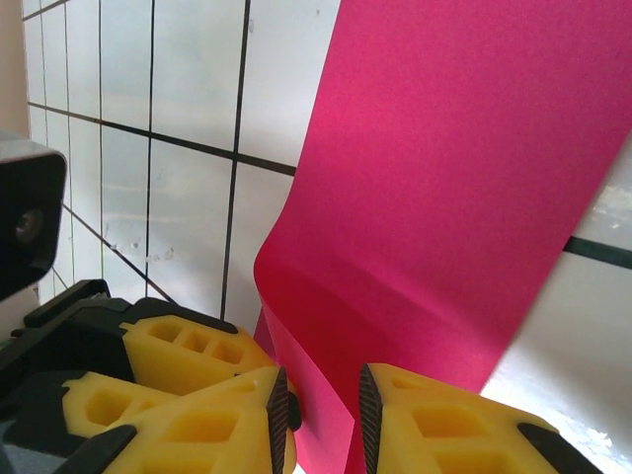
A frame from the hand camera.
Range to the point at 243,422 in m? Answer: About 0.065 meters
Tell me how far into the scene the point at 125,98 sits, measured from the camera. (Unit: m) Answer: About 0.273 meters
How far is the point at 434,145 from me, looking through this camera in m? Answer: About 0.111 meters
